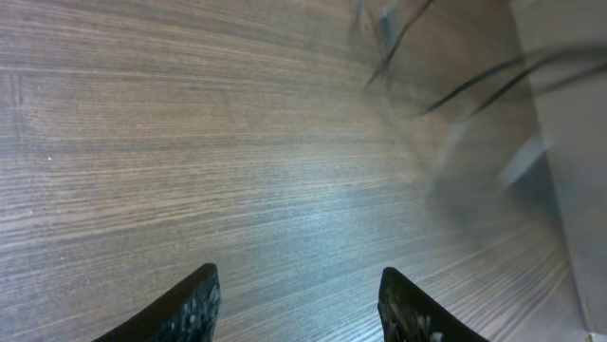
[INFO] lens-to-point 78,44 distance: 20.5 cm.
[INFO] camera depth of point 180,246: 22.1 cm.
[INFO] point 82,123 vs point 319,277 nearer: Point 82,123.
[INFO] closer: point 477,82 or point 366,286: Point 366,286.
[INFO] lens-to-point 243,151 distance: 26.3 cm.
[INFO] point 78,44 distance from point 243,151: 13.5 cm.
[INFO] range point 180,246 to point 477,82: 57.7 cm.
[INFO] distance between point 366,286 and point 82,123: 28.5 cm.
